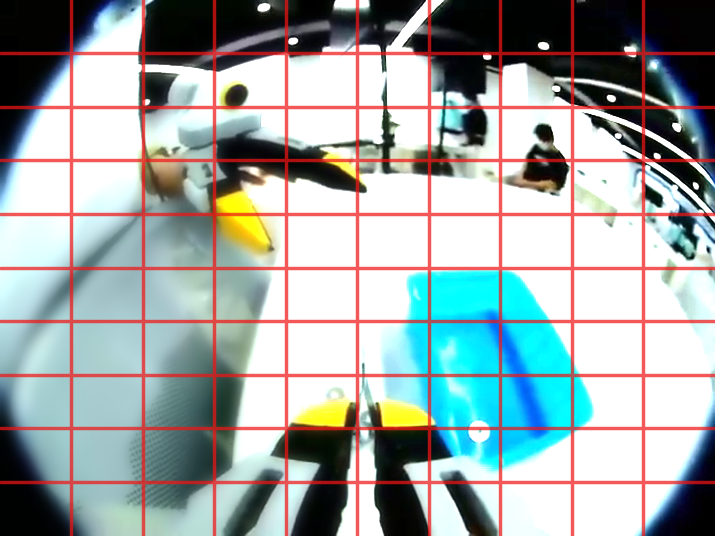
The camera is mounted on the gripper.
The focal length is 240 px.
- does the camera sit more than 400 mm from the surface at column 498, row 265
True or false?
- false
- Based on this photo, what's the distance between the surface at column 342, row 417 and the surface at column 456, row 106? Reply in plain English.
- The Euclidean distance from the surface at column 342, row 417 to the surface at column 456, row 106 measures 2049 mm.
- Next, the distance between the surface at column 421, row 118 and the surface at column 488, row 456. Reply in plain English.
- The surface at column 488, row 456 lies at a distance from the surface at column 421, row 118 of about 4240 mm.
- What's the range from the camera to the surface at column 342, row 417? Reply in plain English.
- In camera coordinates, the surface at column 342, row 417 has a depth of 83 mm.
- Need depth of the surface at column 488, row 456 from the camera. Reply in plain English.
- The estimated depth of the surface at column 488, row 456 from the camera is 123 mm.
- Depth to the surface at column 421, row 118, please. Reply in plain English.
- Seen from the camera, the surface at column 421, row 118 lies at a depth of 3106 mm.
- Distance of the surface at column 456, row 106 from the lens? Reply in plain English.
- From where the picture was taken, the surface at column 456, row 106 is about 1335 mm away.
